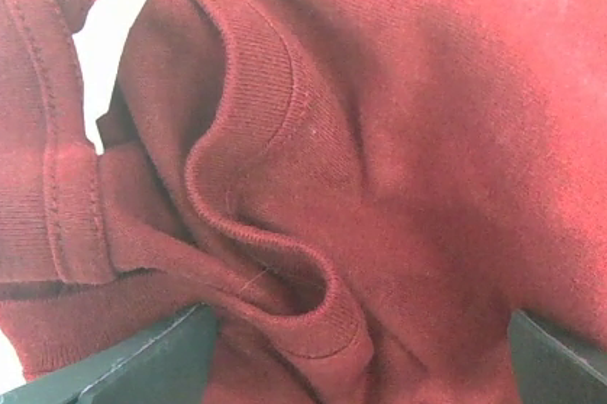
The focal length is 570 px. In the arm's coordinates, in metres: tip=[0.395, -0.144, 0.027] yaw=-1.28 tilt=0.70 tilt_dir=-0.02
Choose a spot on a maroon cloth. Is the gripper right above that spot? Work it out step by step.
Maroon cloth: pixel (403, 123)
Spot straight below the gripper: (355, 321)
Gap right in the picture ≈ 0.006 m
Gap up in the picture ≈ 0.050 m
Picture right, in the arm's axes = (cos(yaw), sin(yaw)) = (cos(-1.28), sin(-1.28)) = (0.287, -0.958)
Picture up, in the arm's axes = (-sin(yaw), cos(yaw)) = (0.958, 0.287)
Move = gap right × picture right + gap up × picture up = 0.006 × (0.287, -0.958) + 0.050 × (0.958, 0.287) = (0.050, 0.009) m
New position = tip + move = (0.395, -0.144) + (0.050, 0.009) = (0.445, -0.135) m
Distance to move = √(0.050² + 0.009²) = 0.051 m
Lined up (within 0.02 m)? 0.051 ≥ 0.02, so no
